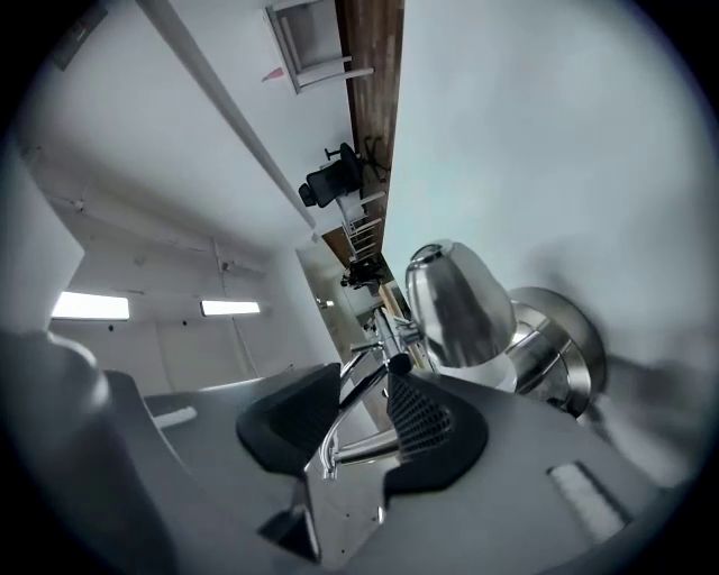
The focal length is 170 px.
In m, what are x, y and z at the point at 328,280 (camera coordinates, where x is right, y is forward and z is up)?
(-1.164, 5.474, 0.116)

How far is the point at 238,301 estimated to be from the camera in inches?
118.30

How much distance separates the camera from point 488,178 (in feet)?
0.41

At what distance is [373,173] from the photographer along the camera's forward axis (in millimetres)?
2331

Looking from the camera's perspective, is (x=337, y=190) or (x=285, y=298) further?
(x=285, y=298)

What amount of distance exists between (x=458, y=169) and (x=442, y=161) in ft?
0.09

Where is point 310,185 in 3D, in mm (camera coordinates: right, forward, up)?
(-753, 2131, 1383)

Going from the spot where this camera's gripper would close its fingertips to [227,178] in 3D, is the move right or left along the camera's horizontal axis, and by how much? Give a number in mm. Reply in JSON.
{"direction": "left", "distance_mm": 1834}

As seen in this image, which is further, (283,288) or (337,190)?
(283,288)

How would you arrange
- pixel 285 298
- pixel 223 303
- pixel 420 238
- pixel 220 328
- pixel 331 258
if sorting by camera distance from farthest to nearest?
pixel 331 258 > pixel 285 298 > pixel 220 328 > pixel 223 303 > pixel 420 238

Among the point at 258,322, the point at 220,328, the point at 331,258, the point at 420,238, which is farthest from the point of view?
the point at 331,258

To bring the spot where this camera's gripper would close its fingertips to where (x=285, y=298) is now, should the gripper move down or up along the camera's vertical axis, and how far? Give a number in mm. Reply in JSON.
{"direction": "down", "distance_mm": 313}

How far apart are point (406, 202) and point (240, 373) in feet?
11.39

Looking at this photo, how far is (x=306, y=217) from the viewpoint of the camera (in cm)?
350.1

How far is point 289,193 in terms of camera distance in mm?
2671

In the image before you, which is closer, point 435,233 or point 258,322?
point 435,233

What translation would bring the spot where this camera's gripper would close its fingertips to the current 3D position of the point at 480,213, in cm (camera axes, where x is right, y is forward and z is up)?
(14.0, 5.7, 13.3)

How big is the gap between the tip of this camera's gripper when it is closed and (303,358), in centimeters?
442.3

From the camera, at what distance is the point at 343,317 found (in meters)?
5.27

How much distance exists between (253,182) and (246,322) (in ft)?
8.64

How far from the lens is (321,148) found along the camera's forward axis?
2.13 meters

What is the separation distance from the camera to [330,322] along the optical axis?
5.05 metres

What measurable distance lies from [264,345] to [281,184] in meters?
3.22

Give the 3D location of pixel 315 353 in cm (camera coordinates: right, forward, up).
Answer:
(-119.6, 387.4, -170.4)

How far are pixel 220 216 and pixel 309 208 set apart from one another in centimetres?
173.0

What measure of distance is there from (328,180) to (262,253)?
8.991 ft

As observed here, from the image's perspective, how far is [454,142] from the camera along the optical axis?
0.13 m
